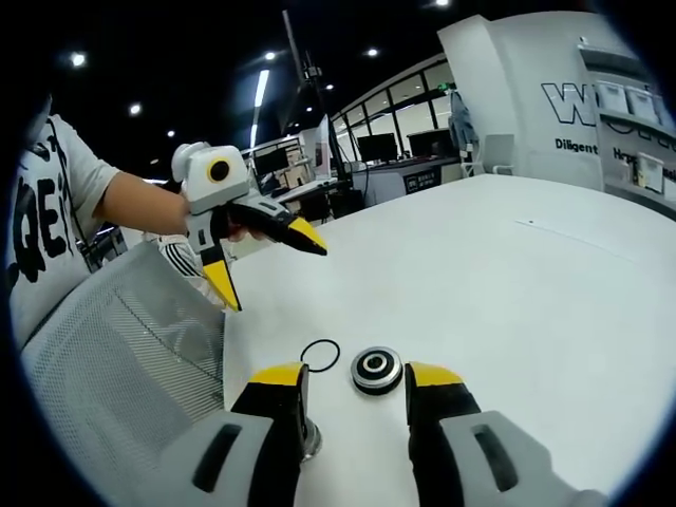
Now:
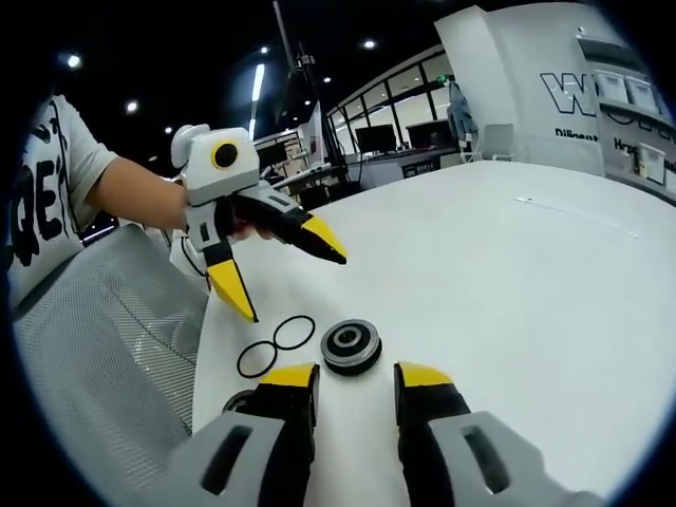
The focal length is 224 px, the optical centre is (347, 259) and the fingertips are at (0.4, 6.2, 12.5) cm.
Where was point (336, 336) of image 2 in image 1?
[365, 361]
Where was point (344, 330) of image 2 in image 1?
[372, 356]
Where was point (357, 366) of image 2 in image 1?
[382, 387]
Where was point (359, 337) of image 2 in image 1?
[385, 363]
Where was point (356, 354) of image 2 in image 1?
[382, 378]
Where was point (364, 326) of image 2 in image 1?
[389, 353]
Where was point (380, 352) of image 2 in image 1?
[402, 374]
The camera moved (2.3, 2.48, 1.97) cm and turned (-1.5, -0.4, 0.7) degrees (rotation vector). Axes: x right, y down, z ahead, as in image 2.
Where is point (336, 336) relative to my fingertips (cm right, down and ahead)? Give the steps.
Match in image 1: (365, 361)
Lens distortion: small
Corrected for the turn = (365, 361) rotated by (1.5, 0.4, -0.7) degrees = (368, 354)
Parallax in x = 368 - 336 = 32 px
Pixels from centre = 368 - 347 = 21 px
Depth = (focal length · move right - pixels from centre · move ahead) / parallax = (224 · 2.3 - 21 · 1.97) / 32 = (515.2 - 41.37) / 32 = 473.83 / 32 = 14.8 cm
Right of the camera ≈ -0.8 cm
Down from the camera ≈ 5.4 cm
From the fingertips = (right, down, depth) - fingertips = (-0.8, 5.4, 14.8) - (0.4, 6.2, 12.5) = (-1.2, -0.8, 2.3) cm
Between the fingers? no
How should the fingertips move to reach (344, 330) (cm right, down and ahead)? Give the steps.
Match in image 1: (372, 356)
Lens distortion: small
Corrected for the turn = (372, 356) rotated by (1.5, 0.4, -0.7) degrees = (374, 349)
Parallax in x = 374 - 344 = 30 px
Pixels from centre = 374 - 347 = 27 px
Depth = (focal length · move right - pixels from centre · move ahead) / parallax = (224 · 2.3 - 27 · 1.97) / 30 = (515.2 - 53.19) / 30 = 462.01 / 30 = 15.4 cm
Right of the camera ≈ -0.2 cm
Down from the camera ≈ 5.1 cm
From the fingertips = (right, down, depth) - fingertips = (-0.2, 5.1, 15.4) - (0.4, 6.2, 12.5) = (-0.6, -1.1, 2.9) cm
Between the fingers? no
